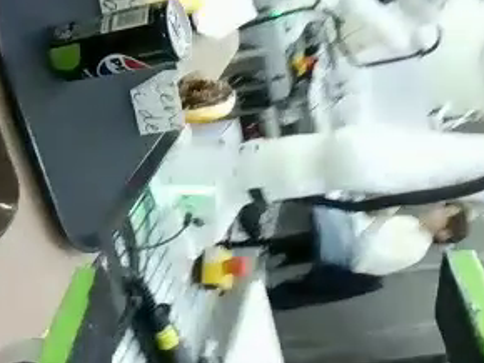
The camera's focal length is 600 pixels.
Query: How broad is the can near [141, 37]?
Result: About 4.9 centimetres.
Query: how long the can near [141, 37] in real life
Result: 12.5 centimetres or so.
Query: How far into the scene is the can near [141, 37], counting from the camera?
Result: I'd say 47.2 centimetres.
